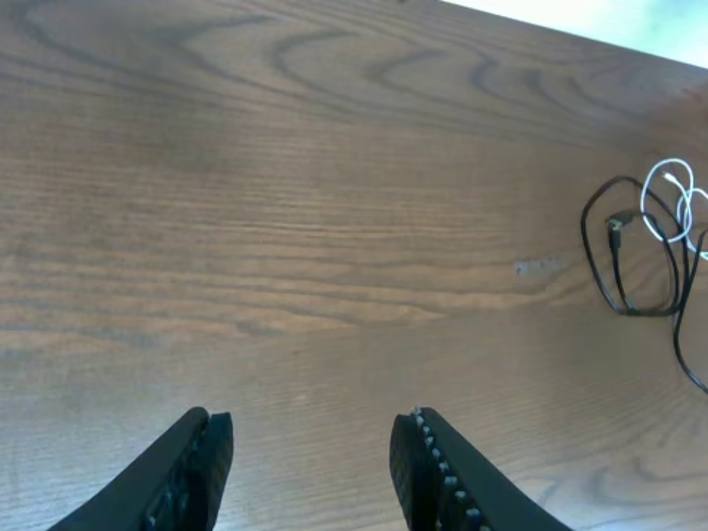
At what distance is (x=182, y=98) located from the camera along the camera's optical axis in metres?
0.38

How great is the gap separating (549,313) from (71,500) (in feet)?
1.57

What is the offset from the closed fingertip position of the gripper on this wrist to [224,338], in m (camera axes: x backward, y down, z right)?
(-0.269, 0.023, -0.091)

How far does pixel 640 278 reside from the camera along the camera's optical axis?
63.3 centimetres

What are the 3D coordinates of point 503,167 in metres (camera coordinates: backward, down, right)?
(-0.546, -0.109, 0.164)

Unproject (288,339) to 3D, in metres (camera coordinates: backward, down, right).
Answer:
(-0.389, 0.061, -0.054)

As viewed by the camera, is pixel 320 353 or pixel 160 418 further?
pixel 320 353

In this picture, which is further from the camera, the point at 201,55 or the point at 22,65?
the point at 201,55

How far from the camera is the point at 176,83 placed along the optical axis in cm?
37.8

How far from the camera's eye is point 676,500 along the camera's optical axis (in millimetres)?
592

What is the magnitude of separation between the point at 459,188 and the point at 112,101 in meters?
0.34

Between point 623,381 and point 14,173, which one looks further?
point 623,381

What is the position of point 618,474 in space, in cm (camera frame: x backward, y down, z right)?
(-55.2, 23.1, 29.1)

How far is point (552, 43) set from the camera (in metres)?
0.63

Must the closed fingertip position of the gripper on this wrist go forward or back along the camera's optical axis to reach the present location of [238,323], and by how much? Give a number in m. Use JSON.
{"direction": "forward", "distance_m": 0.276}

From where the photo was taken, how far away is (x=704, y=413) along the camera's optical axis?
25.55 inches

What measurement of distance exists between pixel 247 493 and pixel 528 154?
1.525ft

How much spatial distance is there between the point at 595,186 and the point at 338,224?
370 millimetres

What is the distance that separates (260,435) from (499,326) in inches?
10.55

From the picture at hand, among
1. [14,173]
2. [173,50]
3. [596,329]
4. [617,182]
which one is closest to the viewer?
[14,173]

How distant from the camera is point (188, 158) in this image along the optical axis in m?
0.37

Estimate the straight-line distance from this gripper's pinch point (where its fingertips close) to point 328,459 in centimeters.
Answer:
31.9

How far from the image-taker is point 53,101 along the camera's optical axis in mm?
330

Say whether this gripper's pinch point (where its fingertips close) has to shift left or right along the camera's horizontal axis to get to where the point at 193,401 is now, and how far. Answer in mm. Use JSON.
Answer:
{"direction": "left", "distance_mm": 109}

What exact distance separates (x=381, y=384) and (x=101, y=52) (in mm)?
354

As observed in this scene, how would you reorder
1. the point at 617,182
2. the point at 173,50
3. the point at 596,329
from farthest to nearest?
1. the point at 617,182
2. the point at 596,329
3. the point at 173,50

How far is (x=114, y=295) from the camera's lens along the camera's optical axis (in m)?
0.33
